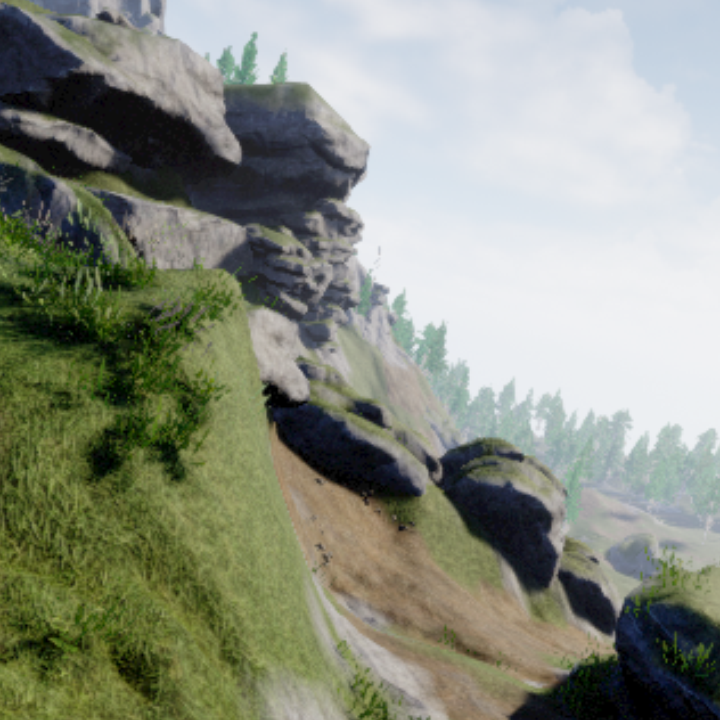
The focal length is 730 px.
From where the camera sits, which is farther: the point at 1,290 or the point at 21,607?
the point at 1,290

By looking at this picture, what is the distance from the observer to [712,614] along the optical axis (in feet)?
45.2

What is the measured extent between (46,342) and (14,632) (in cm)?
437

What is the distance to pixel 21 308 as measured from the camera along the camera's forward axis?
10.3 m

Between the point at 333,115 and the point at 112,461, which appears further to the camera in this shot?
the point at 333,115

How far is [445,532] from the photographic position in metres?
28.1

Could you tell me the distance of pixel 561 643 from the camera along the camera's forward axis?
2661 centimetres

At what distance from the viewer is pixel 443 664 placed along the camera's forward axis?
15748 mm

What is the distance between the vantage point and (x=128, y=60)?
56012 mm

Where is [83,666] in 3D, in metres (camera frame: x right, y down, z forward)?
(-2.44, 2.72, 6.31)

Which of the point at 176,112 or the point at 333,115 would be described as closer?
the point at 176,112

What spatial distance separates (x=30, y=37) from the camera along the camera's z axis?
50.5 m

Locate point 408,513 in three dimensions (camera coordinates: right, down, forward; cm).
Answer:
(190, 598, 2756)

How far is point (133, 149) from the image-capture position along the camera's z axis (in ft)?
200

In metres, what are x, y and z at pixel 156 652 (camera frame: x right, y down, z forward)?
(-1.97, 2.85, 6.91)

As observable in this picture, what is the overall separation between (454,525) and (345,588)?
28.5 feet

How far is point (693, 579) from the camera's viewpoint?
16594mm

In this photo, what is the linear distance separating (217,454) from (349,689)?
4.96m

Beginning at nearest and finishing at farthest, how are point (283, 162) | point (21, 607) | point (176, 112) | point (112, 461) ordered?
point (21, 607) < point (112, 461) < point (176, 112) < point (283, 162)

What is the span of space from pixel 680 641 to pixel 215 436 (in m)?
9.67

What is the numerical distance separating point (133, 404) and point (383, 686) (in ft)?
25.9

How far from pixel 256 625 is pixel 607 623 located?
29.6 meters

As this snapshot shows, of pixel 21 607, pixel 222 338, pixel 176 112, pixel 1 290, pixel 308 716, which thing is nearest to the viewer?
pixel 21 607
